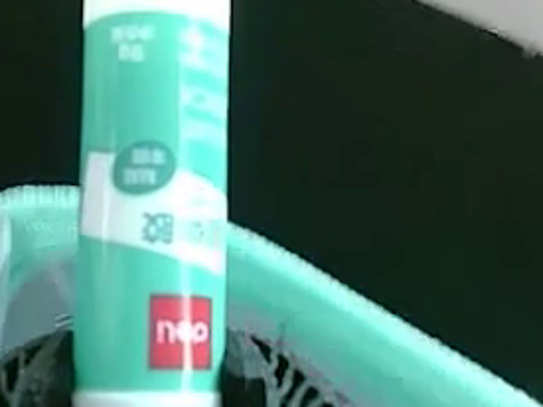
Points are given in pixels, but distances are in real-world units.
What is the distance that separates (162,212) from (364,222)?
1.069ft

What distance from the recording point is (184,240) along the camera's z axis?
4.92 inches

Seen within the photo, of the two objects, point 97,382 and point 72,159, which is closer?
point 97,382

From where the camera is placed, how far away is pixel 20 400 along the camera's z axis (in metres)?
0.110

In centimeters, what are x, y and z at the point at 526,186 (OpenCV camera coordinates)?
(12.6, -0.8, 45.6)

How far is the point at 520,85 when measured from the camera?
50.7 cm

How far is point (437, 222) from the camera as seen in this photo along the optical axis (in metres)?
0.442

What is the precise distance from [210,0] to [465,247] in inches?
12.62

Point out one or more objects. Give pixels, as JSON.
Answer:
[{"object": "pouch", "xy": [421, 378]}]

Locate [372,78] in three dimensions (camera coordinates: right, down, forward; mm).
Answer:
(57, -72, 517)

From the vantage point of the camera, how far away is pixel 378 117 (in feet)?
1.623

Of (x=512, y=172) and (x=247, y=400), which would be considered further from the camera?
(x=512, y=172)

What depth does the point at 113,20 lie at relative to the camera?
0.128 meters

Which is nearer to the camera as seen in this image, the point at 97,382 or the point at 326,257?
the point at 97,382

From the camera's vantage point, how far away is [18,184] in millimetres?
473

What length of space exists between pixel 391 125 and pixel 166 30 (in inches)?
14.71

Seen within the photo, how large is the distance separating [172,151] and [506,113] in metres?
0.395

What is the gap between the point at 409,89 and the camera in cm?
50.9
